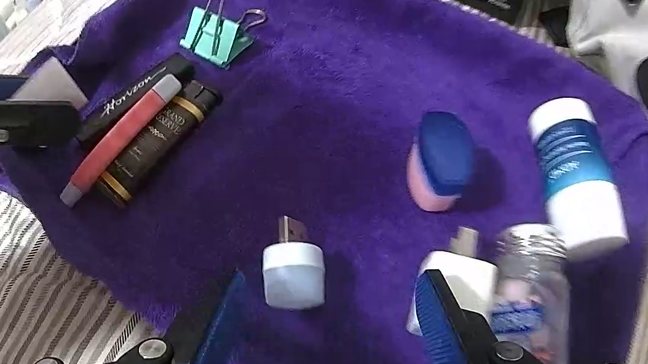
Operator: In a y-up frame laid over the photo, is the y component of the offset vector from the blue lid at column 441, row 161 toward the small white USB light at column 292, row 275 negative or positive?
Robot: negative
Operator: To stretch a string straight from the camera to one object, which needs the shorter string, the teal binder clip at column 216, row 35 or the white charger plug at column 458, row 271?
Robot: the white charger plug
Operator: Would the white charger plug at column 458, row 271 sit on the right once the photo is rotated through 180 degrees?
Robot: no
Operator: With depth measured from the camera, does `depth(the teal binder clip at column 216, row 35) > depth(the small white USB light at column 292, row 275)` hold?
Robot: yes
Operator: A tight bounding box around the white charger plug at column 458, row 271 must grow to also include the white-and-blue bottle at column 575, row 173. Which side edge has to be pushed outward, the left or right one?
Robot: right
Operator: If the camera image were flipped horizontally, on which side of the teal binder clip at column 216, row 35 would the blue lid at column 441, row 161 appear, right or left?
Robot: left
